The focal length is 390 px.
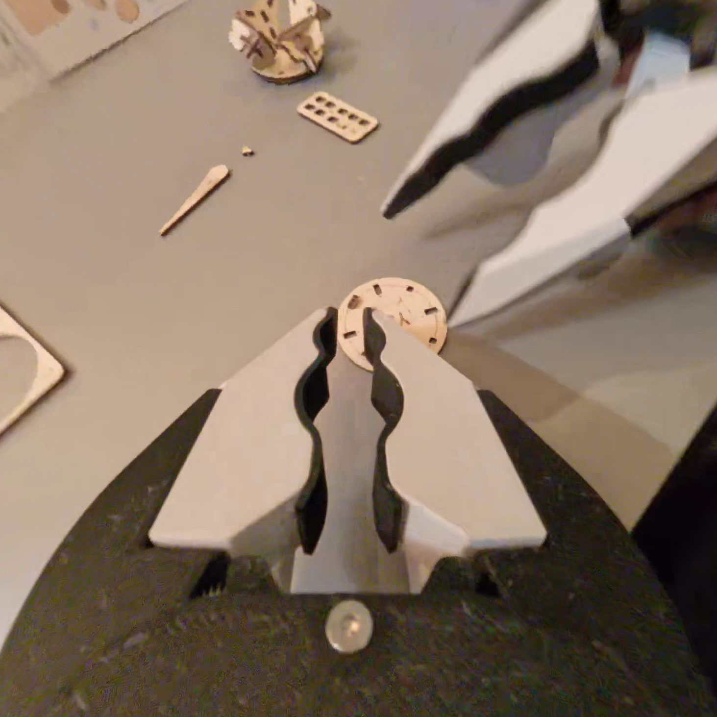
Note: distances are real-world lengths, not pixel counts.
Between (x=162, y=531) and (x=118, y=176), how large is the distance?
261 millimetres

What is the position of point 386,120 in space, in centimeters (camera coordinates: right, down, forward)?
(1.8, -15.4, 25.5)

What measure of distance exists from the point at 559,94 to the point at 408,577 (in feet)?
0.616

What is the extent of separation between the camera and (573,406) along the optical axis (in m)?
0.170

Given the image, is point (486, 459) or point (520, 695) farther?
point (486, 459)

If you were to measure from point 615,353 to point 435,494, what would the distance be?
0.495 feet

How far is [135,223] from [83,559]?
0.220m

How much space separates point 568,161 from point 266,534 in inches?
10.14

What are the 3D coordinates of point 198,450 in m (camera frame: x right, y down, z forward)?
(-0.032, 0.019, 0.080)

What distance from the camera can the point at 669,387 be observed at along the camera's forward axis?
0.561ft

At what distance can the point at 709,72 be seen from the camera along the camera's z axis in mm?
110

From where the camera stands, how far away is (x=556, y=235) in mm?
126

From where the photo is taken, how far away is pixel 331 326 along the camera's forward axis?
130mm

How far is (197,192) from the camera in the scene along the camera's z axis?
0.765 ft

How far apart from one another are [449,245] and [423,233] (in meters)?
0.016

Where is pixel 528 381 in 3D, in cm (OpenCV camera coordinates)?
(7.6, 1.0, 17.6)

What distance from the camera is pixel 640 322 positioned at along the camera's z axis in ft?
0.606

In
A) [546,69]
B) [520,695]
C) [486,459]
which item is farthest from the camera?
[546,69]

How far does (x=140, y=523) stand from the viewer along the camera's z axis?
0.217 ft

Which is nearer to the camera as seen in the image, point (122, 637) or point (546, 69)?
point (122, 637)

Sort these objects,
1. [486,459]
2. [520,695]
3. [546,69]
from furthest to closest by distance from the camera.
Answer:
1. [546,69]
2. [486,459]
3. [520,695]

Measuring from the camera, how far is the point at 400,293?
0.197 m
